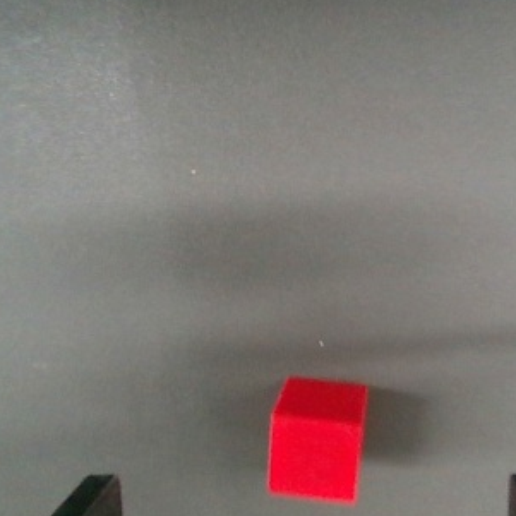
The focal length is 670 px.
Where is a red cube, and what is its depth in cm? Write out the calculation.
Location: (316, 434)
Edges: (309, 497), (322, 381)
Apparent span = sqrt((322 - 309)^2 + (497 - 381)^2) = 117 px
Real span ≈ 4.6 cm
Distance = focal length * real span / apparent span = 670 * 4.6 / 117 = 26.3 cm
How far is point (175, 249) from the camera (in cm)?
27.2
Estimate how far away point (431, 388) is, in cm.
27.9
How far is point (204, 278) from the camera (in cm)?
27.4
